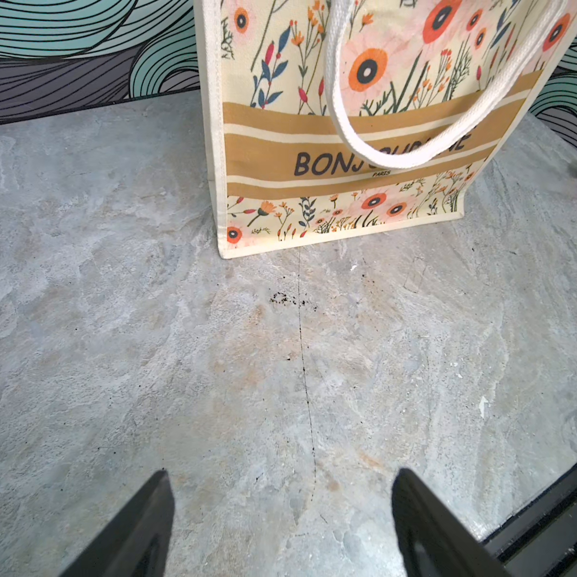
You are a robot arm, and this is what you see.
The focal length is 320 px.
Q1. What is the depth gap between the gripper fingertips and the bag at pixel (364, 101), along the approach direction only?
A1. 0.236 m

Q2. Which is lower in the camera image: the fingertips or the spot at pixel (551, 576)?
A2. the spot at pixel (551, 576)

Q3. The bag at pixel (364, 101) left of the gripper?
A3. no

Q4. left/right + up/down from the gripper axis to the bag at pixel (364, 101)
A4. right by 0.066 m and up by 0.101 m

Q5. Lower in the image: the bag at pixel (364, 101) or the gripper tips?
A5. the gripper tips

